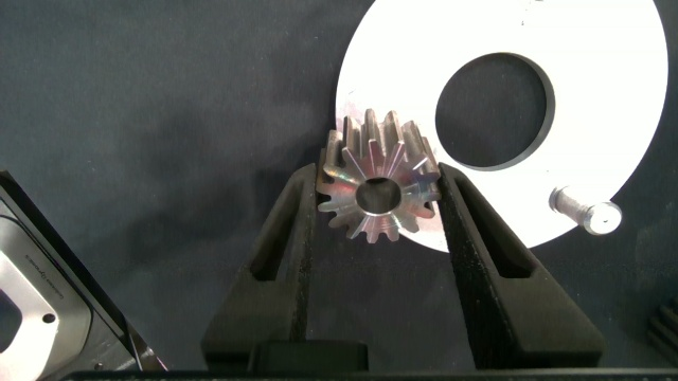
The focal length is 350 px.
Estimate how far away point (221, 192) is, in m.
0.17
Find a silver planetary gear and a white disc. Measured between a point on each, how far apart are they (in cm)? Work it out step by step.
Silver planetary gear: at (379, 174), depth ≈ 11.0 cm
White disc: at (589, 42), depth ≈ 13.6 cm
Offset in the image plane ≈ 10.2 cm
Depth offset = 13.6 − 11.0 = 2.6 cm
Straight-line distance = √(offset in the image plane² + depth offset²) = √(10.2² + 2.6²) = 10.5 cm
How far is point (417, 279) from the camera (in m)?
0.18
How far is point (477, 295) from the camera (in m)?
0.08
